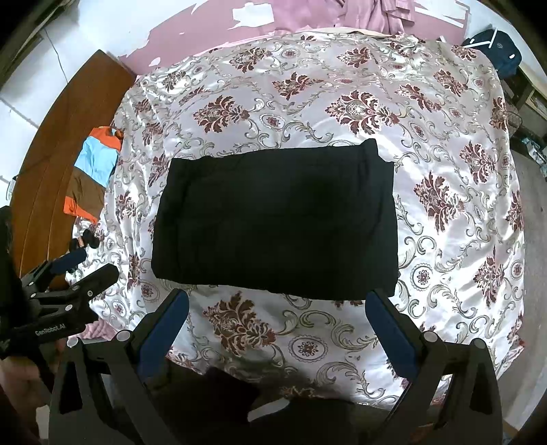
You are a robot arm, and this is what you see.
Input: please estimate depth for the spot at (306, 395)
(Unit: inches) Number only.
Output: 14.8
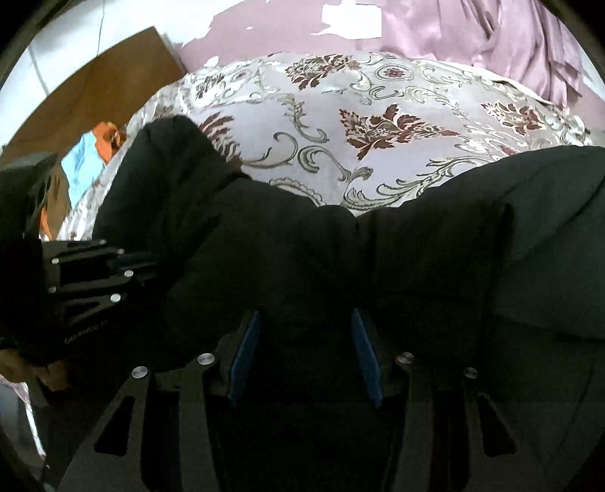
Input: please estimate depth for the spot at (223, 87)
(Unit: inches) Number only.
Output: 21.3
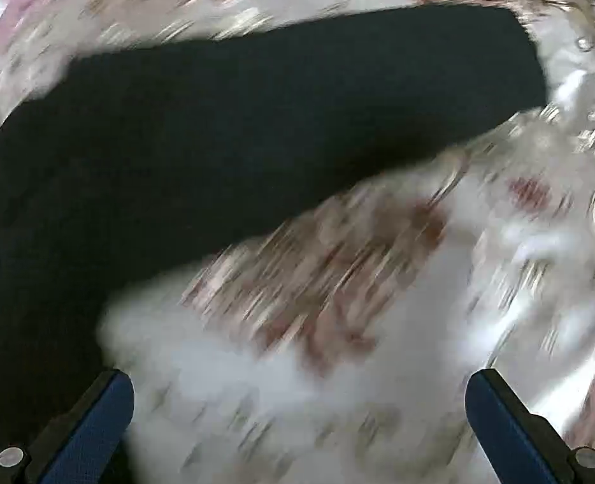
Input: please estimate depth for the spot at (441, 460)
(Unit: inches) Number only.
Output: 8.0
